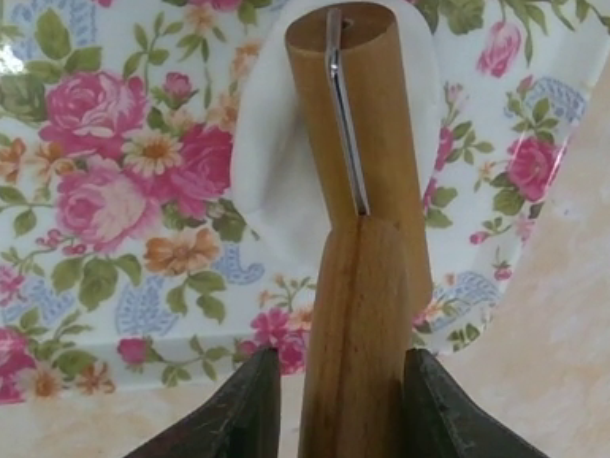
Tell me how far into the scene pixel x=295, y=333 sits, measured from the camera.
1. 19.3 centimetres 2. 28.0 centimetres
2
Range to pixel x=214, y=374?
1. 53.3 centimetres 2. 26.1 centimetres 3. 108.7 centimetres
2
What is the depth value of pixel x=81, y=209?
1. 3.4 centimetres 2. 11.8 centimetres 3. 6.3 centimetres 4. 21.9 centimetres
4
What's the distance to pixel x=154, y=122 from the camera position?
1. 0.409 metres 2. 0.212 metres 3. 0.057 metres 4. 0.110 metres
2
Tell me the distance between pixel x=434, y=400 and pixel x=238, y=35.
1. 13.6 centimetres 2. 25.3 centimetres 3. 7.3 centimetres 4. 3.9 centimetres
1
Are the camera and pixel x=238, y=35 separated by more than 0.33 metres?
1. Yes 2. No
2
